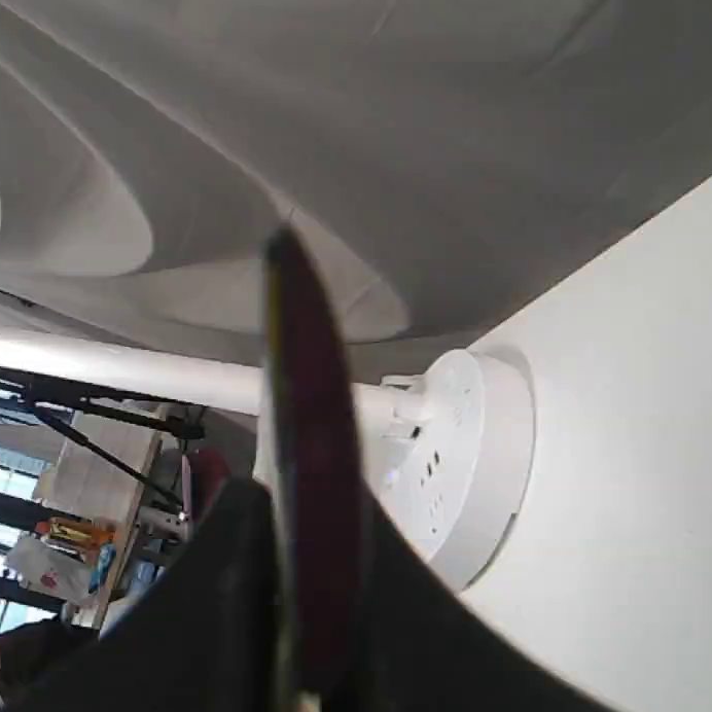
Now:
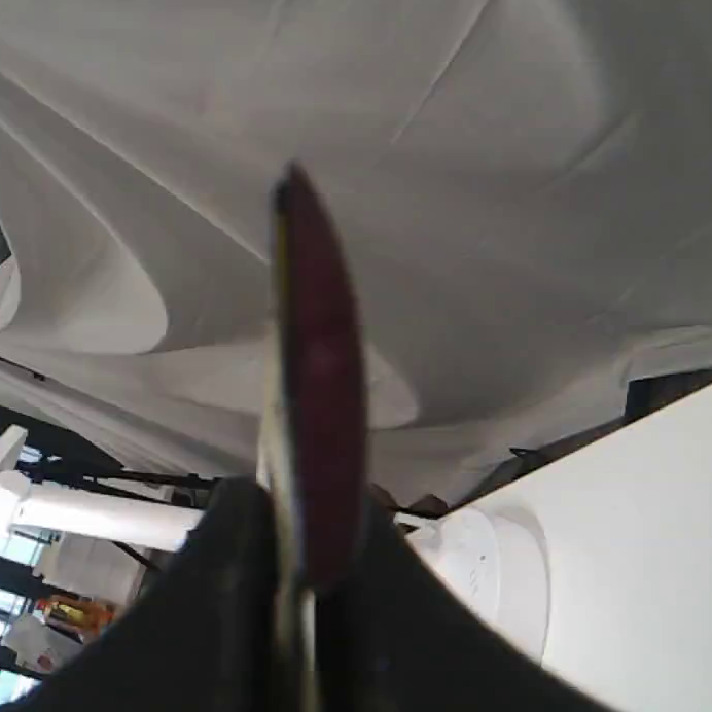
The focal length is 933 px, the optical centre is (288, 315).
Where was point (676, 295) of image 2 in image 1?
[664, 186]
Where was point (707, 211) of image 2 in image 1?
[694, 94]
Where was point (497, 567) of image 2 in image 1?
[481, 398]
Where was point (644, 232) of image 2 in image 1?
[631, 119]
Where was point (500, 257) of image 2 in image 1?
[486, 155]
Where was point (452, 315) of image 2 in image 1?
[439, 220]
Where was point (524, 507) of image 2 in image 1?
[510, 347]
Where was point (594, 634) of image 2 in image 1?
[578, 448]
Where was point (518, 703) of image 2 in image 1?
on the gripper
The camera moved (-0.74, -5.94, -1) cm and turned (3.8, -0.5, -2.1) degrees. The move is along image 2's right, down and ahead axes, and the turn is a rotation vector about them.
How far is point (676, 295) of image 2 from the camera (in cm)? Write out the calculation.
In image 1: (664, 186)
Lens distortion: small
Without the rotation = (664, 186) rotated by (-3.8, 0.5, 2.1) degrees = (674, 262)
Shift in y = 262 − 295 = -33 px
Pixels from centre = 262 − 315 = -53 px
Depth = (focal length × move down − pixels from centre × move ahead) ÷ shift = (933 × (-5.94) − (-53) × (-1)) ÷ (-33) = (-5542.02 − 53) ÷ (-33) = -5595.02 ÷ (-33) = 169.5 cm
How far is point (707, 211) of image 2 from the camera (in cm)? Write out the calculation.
In image 1: (694, 94)
Lens distortion: small
Without the rotation = (694, 94) rotated by (-3.8, 0.5, 2.1) degrees = (705, 173)
Shift in y = 173 − 211 = -38 px
Pixels from centre = 173 − 315 = -142 px
Depth = (focal length × move down − pixels from centre × move ahead) ÷ shift = (933 × (-5.94) − (-142) × (-1)) ÷ (-38) = (-5542.02 − 142) ÷ (-38) = -5684.02 ÷ (-38) = 149.6 cm
